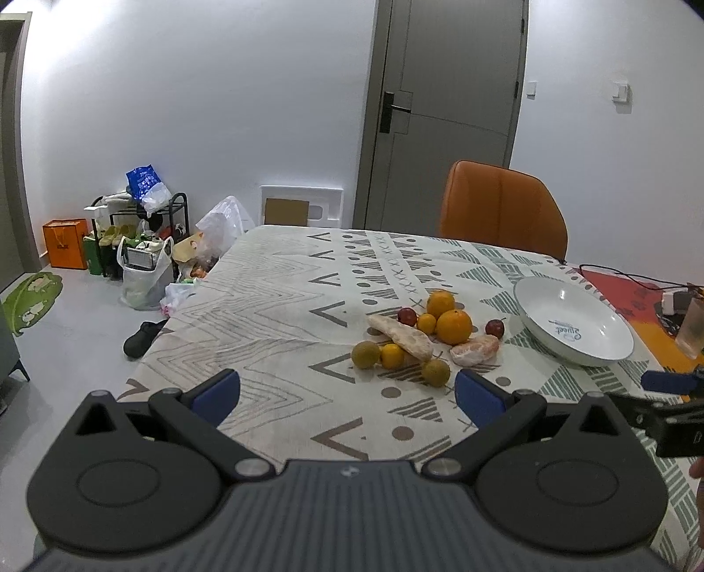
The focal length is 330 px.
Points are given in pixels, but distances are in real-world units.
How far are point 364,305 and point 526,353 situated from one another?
0.692ft

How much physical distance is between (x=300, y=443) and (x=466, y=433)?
139mm

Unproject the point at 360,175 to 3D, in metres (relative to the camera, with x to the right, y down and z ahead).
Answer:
(0.060, -0.656, 1.737)

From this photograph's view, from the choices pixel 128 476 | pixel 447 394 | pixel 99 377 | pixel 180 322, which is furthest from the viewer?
pixel 99 377

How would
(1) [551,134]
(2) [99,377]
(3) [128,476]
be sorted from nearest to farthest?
(3) [128,476] → (2) [99,377] → (1) [551,134]

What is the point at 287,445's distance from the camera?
0.23m

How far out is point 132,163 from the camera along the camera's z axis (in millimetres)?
1583

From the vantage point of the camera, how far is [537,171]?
1434 mm

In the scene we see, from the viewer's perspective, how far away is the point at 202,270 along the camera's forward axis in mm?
1708

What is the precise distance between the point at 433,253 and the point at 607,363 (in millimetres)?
355

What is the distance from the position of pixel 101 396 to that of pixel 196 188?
195.2cm

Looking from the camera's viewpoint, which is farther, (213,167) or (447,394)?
(213,167)

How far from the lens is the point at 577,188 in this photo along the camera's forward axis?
1.14m

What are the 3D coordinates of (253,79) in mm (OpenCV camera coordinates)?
(-517, -1153, 1430)

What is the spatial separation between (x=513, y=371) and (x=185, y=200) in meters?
1.90

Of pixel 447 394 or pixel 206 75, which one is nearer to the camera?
pixel 447 394

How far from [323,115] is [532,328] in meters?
1.60

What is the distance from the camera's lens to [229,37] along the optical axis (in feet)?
4.21

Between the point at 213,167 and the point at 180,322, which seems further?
the point at 213,167

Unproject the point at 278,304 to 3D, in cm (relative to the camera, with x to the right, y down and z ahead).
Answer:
(-8.6, 1.3, 38.8)

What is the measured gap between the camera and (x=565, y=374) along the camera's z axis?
32.3 cm

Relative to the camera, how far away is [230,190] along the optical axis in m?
1.74

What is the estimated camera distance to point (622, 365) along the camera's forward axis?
340 millimetres
